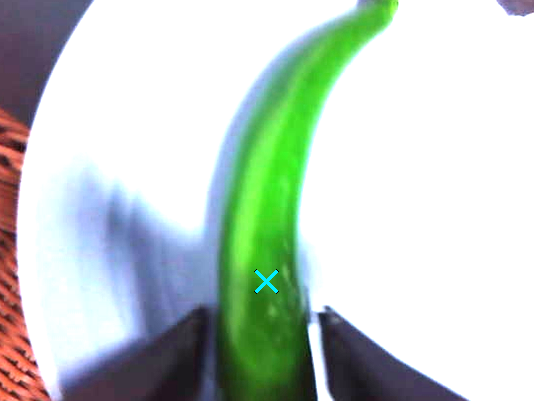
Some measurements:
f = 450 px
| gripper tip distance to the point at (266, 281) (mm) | 18 |
